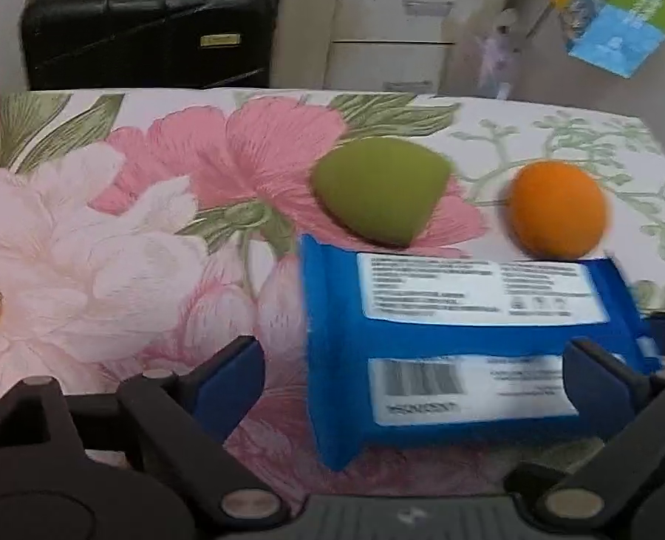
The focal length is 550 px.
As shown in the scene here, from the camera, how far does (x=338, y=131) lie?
0.256 m

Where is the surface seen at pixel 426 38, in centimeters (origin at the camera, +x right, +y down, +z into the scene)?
(17.5, -44.6, 98.9)

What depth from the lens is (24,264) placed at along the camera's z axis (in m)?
0.184

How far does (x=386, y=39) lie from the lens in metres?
0.970

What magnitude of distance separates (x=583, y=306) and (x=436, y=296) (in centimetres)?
5.8

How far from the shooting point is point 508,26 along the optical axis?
913 mm

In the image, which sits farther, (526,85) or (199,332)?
(526,85)

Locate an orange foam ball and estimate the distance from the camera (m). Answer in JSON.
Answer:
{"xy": [558, 209], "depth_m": 0.206}

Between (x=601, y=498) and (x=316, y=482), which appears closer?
(x=601, y=498)

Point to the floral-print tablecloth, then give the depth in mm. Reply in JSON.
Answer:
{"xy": [92, 263], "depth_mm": 190}

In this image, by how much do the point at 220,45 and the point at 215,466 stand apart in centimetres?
66.7

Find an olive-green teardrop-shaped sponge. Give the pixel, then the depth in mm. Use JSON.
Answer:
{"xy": [380, 190], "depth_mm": 197}

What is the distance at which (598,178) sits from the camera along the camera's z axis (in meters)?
0.269

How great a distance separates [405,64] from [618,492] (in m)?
1.068

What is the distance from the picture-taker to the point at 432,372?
16.3 cm

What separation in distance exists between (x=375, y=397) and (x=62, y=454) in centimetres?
10.0

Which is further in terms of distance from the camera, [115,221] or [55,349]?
[115,221]

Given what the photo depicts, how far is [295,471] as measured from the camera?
0.515 feet

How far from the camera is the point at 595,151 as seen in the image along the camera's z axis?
0.286m

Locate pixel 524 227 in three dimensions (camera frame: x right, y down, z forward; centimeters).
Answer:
(7.8, -1.7, 21.6)
